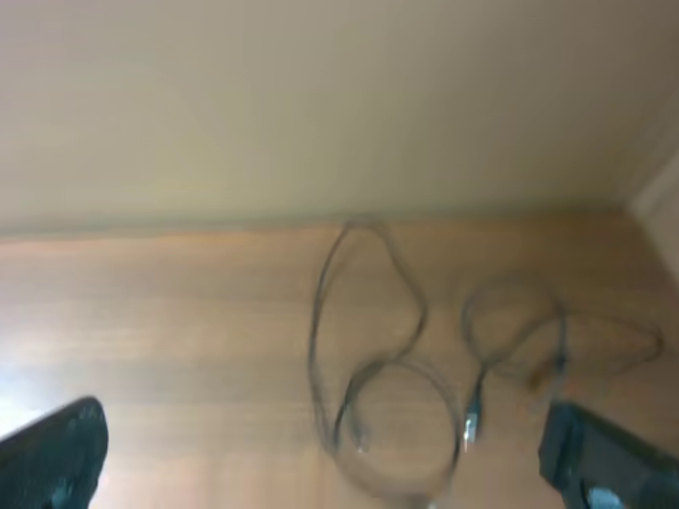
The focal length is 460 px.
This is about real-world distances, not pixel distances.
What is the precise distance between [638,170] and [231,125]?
528 mm

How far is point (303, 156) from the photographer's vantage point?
0.541 metres

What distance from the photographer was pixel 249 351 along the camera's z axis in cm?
52.6

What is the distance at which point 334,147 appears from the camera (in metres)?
0.535

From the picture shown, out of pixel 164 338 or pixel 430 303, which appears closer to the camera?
pixel 164 338

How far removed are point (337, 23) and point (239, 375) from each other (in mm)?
374

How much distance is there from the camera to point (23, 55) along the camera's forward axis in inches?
15.99

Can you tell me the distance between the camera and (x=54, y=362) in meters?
0.506

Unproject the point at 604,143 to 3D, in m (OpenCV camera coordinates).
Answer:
(0.326, -0.137, 0.567)

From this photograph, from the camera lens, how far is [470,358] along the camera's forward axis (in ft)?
1.751

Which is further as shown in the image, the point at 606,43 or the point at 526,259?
the point at 526,259

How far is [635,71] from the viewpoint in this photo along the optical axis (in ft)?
1.580

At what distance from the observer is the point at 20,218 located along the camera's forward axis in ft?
1.919

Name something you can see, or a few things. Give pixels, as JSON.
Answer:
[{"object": "cables", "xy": [369, 369]}]

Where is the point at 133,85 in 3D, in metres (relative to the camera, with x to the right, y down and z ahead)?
(-0.202, -0.166, 0.443)

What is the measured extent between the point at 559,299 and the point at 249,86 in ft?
1.478

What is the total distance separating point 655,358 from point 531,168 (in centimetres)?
27.0

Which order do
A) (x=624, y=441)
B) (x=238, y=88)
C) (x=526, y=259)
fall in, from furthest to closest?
(x=526, y=259) > (x=238, y=88) > (x=624, y=441)
